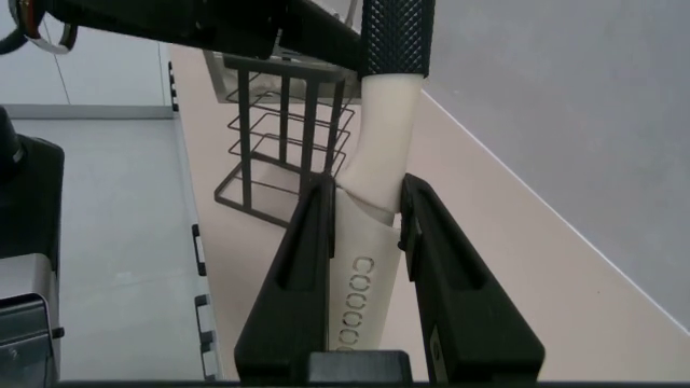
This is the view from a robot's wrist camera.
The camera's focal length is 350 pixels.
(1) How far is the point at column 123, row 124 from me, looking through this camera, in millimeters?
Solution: 1556 mm
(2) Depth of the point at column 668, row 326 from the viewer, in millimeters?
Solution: 428 mm
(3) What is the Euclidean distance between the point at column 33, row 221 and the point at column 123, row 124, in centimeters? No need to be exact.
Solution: 139 cm
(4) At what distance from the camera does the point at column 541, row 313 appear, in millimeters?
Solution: 407 mm
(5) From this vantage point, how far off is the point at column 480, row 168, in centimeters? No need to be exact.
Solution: 61 cm
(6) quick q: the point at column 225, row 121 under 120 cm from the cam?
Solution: yes
